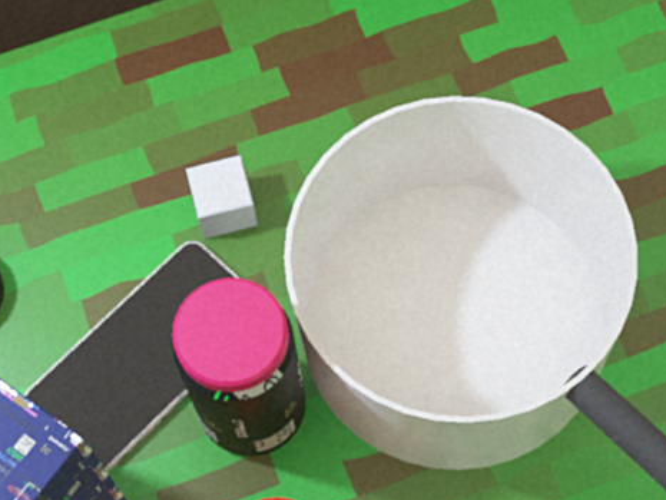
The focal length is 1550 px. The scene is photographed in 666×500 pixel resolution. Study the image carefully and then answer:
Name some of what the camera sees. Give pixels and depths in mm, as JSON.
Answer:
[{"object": "phone", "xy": [128, 361], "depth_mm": 979}, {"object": "cube", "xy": [222, 196], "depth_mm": 990}, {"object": "pot", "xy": [486, 304], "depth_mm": 989}]

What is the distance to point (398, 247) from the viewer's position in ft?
3.30

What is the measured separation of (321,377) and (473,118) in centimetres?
18.1

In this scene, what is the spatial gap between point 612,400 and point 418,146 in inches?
8.49

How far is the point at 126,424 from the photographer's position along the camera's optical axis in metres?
0.96

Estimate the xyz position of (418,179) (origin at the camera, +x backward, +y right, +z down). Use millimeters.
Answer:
(-1010, 56, -46)

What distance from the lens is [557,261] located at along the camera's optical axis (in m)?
1.00

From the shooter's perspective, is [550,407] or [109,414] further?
[109,414]

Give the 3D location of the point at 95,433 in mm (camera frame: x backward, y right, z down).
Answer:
(-962, -148, 114)

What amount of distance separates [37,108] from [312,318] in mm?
246

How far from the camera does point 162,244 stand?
40.08 inches

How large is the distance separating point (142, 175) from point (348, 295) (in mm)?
164

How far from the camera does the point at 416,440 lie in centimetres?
89.9

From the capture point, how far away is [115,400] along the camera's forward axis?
3.181 feet

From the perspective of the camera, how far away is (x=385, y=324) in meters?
0.99

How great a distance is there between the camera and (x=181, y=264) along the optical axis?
1003 millimetres
